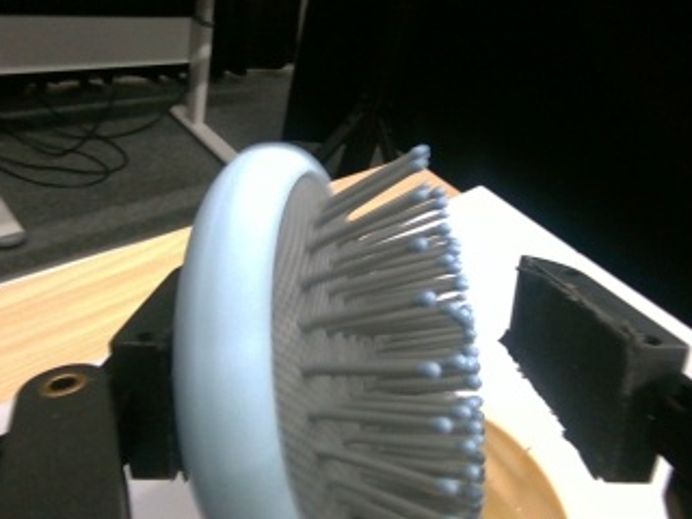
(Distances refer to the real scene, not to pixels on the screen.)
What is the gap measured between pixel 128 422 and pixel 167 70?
6.828ft

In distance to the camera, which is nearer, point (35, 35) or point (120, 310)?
point (120, 310)

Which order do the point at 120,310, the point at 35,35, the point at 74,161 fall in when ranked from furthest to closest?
the point at 74,161, the point at 35,35, the point at 120,310

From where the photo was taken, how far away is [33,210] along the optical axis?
1209 mm

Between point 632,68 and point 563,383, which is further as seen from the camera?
point 632,68

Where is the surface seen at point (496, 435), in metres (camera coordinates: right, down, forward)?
(0.057, 0.067, 0.179)

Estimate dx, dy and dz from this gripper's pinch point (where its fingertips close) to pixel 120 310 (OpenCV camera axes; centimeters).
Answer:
(-15.7, 2.6, 19.4)

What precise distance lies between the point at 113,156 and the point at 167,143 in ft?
0.644

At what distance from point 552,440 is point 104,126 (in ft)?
5.525

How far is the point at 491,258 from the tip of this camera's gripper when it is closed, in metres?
0.352

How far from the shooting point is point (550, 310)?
95 mm

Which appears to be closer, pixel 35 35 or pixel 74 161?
pixel 35 35

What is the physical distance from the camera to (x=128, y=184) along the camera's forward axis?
1390 mm

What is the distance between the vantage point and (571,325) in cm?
8.9

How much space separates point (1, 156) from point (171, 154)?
0.482 metres

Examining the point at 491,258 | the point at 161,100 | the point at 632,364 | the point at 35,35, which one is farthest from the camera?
the point at 161,100

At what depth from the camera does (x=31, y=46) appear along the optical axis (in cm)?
122.0

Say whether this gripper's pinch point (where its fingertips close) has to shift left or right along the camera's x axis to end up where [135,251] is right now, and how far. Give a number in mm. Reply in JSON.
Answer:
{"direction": "left", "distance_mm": 166}

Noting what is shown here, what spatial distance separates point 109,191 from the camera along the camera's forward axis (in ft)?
4.414

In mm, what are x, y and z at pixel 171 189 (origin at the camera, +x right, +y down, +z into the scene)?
(-538, -217, 1431)

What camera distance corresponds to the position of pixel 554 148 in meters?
1.017

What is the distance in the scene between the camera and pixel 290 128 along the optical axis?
155.5 cm

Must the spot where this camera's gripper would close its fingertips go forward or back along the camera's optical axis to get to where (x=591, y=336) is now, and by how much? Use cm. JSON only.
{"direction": "back", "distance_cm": 3.0}

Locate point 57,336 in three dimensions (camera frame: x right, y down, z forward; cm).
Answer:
(-17.7, 4.7, 28.1)

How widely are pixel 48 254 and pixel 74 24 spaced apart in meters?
0.644

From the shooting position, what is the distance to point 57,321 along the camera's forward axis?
0.945 feet

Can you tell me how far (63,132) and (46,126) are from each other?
0.060 m
